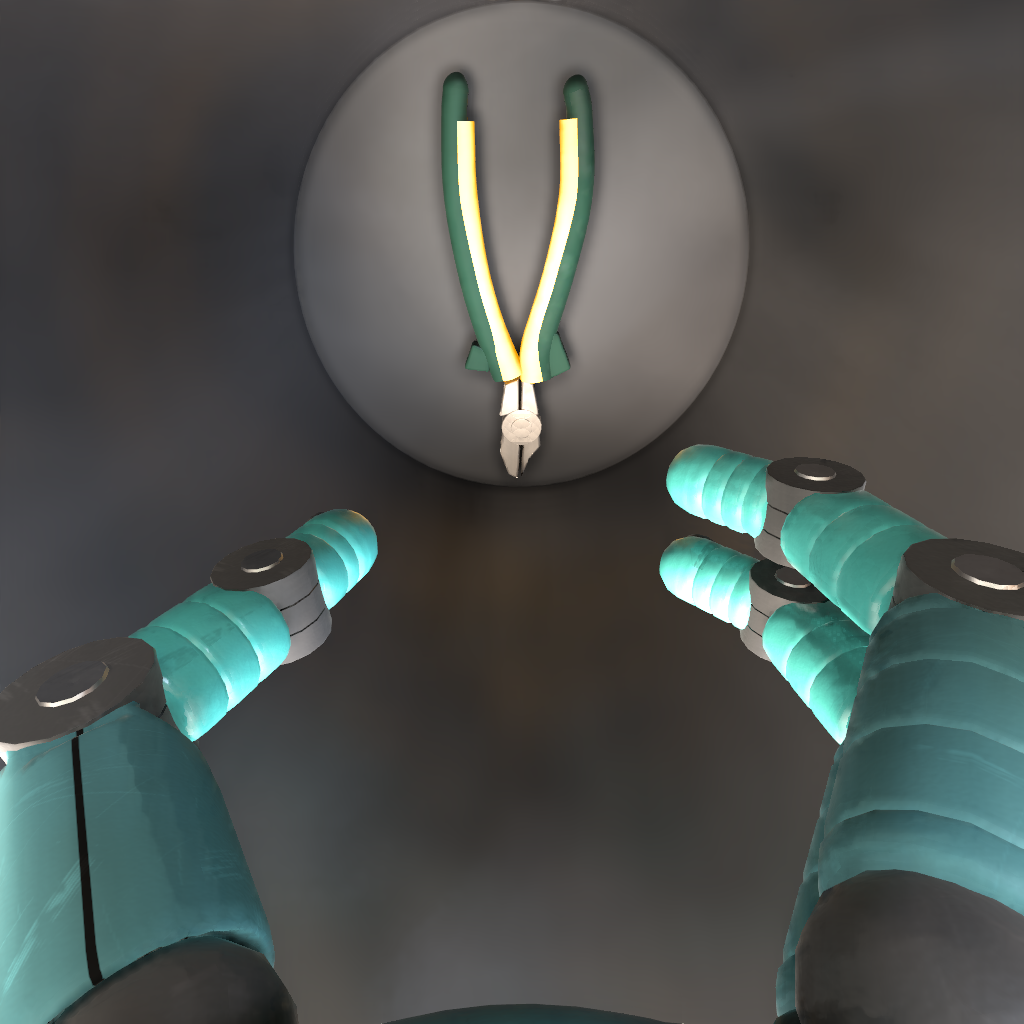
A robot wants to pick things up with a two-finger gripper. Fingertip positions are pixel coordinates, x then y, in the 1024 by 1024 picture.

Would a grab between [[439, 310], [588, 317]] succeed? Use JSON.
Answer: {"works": true}

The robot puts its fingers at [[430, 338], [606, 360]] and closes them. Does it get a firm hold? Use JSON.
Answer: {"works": true}

